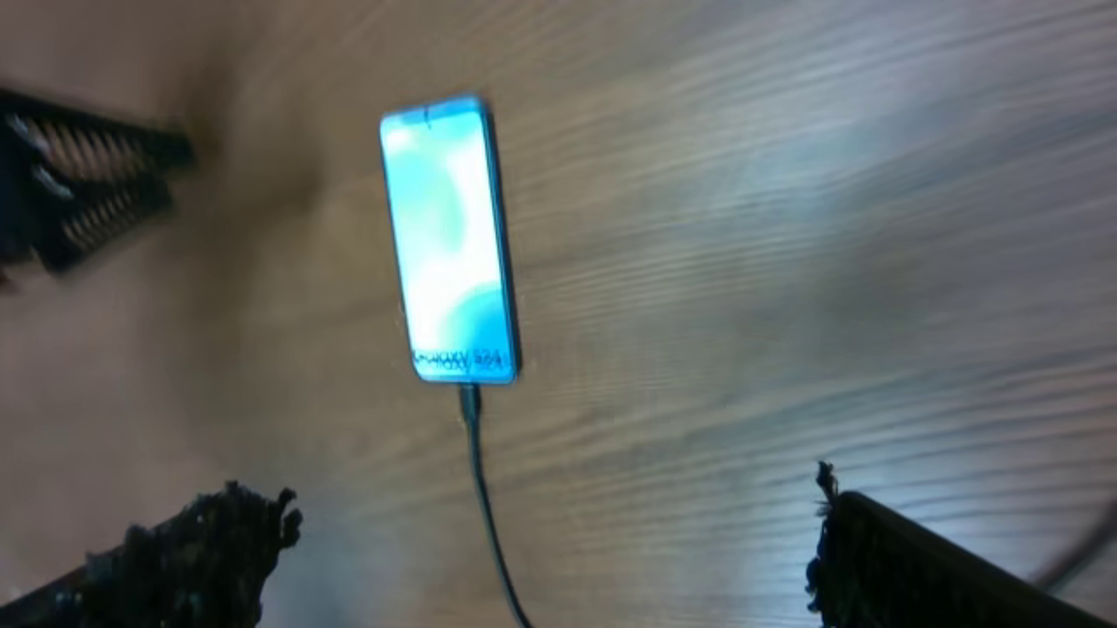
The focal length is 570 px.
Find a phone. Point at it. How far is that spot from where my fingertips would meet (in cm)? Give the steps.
Where the fingertips would meet: pixel (552, 519), depth ≈ 9.5 cm
Phone: pixel (437, 136), depth ≈ 31.7 cm
Ahead = object depth - fingertip depth = 31.7 - 9.5 = 22.2 cm
Right of the fingertips ≈ -6.5 cm
Down from the fingertips ≈ -13.3 cm
Straight-line distance = √(ahead² + right² + down²) = √(22.2² + (-6.5)² + (-13.3)²) = 26.7 cm
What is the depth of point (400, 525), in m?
0.40
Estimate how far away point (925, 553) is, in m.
0.07
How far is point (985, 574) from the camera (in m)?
0.07
